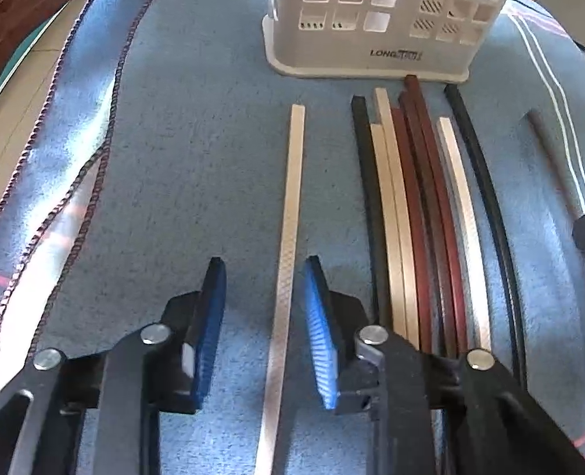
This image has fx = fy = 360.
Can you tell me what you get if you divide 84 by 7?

12

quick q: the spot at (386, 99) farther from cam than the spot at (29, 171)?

yes

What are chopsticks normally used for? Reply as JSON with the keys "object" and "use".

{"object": "chopsticks", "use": "picking up and eating food"}

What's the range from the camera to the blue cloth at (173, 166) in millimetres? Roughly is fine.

146 mm

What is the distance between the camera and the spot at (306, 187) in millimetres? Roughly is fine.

156 mm

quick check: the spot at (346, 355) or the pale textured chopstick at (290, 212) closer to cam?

the spot at (346, 355)

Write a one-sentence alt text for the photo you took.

A black robot gripper is open around a pale stick on a blue-grey surface, with a row of pale and dark sticks beside it.

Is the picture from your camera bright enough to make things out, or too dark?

Bright enough

